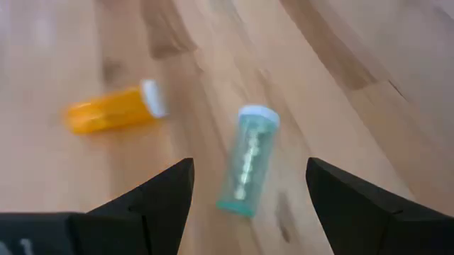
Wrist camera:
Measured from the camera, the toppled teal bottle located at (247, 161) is 15.2 cm away.
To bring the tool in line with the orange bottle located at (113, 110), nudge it left.
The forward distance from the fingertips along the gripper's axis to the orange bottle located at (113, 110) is 5.2 cm.
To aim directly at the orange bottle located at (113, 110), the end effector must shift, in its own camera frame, up.
